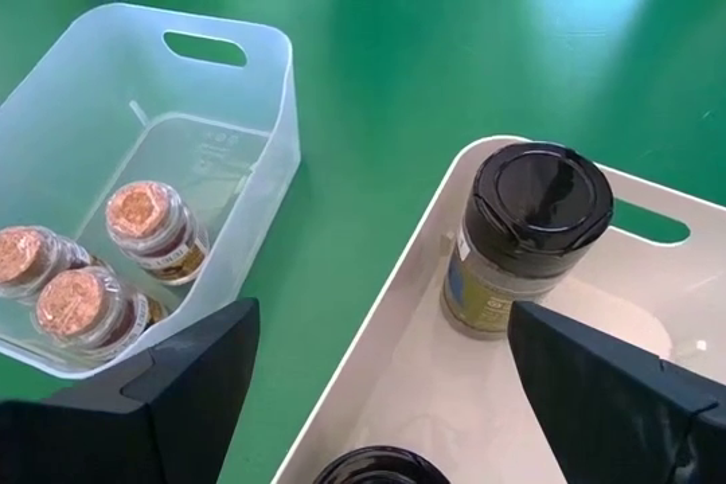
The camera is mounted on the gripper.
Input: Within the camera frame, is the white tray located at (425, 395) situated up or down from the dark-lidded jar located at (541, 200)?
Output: down
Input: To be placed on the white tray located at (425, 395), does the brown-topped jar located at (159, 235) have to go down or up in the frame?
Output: down
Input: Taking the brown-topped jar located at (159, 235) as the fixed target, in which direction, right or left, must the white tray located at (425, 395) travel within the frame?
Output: left
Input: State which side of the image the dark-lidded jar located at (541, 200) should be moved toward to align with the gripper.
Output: left
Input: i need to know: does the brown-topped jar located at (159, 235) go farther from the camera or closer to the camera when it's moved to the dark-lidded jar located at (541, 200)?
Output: closer
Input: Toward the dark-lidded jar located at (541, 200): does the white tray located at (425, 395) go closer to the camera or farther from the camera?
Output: closer
